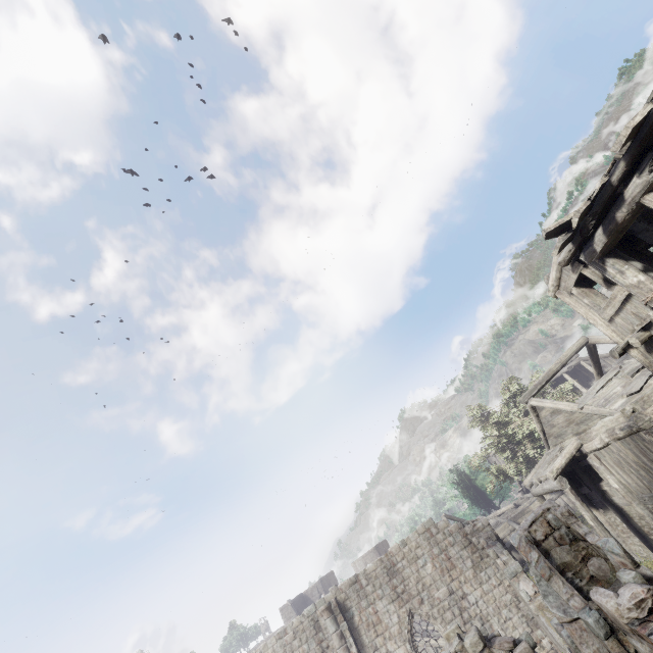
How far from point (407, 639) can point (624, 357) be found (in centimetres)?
3519

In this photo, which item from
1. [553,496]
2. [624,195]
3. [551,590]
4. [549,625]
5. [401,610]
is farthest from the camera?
[553,496]

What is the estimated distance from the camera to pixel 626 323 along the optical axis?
9.39m

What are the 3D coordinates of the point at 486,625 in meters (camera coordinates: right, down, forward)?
(8.14, 15.26, 16.64)

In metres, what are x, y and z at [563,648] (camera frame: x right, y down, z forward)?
(9.21, 12.49, 12.67)

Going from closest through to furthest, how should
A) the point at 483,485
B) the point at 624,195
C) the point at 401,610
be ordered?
the point at 624,195, the point at 401,610, the point at 483,485

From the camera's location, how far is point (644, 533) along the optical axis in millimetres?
15109

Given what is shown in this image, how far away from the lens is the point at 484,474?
44844 mm

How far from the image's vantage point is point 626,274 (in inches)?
331

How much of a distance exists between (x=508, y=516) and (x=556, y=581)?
31.8 m

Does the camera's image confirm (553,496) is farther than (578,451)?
Yes

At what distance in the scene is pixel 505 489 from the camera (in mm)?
42906

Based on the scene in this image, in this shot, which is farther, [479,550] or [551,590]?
[479,550]

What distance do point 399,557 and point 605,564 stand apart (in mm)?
15722

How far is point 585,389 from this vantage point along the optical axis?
32.6 meters

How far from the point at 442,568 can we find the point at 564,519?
15069mm

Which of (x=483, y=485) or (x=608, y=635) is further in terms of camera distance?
(x=483, y=485)

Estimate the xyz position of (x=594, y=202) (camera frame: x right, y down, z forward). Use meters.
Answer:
(6.44, -2.98, 7.85)

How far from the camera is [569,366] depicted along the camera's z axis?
3400 centimetres

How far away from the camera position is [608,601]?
5.02 meters

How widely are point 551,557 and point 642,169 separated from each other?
819 cm

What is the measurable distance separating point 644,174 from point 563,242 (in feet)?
6.45

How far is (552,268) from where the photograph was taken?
34.7 feet
